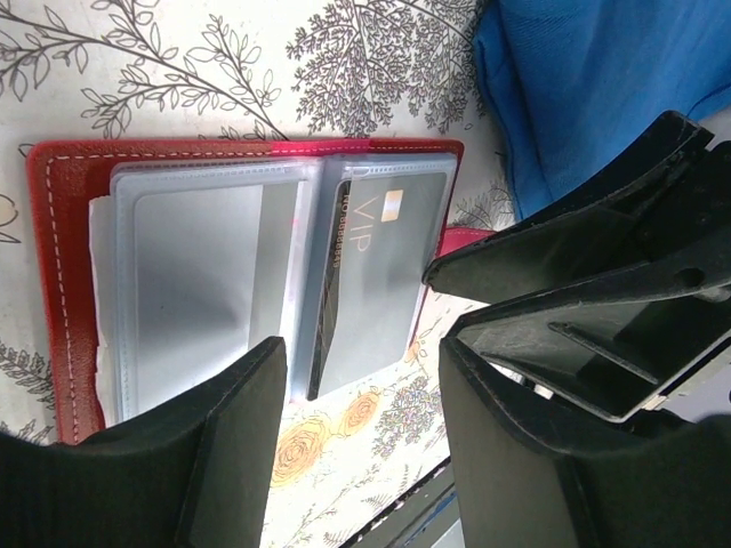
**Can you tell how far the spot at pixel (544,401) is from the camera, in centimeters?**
9.2 cm

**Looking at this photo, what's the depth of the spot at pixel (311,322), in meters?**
0.170 m

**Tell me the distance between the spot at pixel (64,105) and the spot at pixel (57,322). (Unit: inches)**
1.9 in

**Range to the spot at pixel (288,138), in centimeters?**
14.4 cm

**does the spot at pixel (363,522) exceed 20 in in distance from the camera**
No

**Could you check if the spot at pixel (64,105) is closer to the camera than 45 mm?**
No

